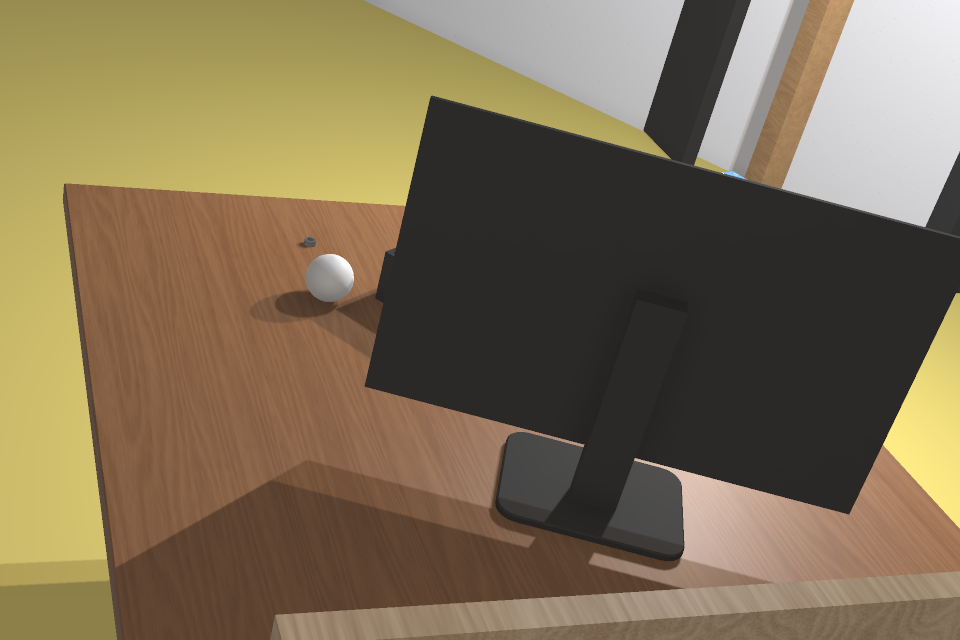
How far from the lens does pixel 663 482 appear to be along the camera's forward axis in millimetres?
1534

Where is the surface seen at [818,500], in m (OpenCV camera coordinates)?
(0.387, 0.206, 1.453)

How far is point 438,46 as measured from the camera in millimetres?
4820

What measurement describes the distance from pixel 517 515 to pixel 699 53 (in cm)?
308.5

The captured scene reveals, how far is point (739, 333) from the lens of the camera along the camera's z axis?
4.473 ft

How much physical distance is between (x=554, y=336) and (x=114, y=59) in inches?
116.87

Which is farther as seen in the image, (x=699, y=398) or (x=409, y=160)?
(x=409, y=160)

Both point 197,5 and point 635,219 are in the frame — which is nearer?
point 635,219

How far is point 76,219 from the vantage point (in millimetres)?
1767

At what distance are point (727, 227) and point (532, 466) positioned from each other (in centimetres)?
38.2

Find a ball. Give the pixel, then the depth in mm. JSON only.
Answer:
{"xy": [329, 278], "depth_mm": 1693}

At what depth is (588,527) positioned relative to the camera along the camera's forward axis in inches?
56.07

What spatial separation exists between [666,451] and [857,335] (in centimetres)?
25.0

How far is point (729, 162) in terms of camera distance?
4384 millimetres

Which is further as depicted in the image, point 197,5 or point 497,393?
point 197,5

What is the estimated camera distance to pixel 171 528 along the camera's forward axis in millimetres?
1279

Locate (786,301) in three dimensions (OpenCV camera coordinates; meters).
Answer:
(0.323, -0.019, 1.339)

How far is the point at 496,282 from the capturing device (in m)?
1.367
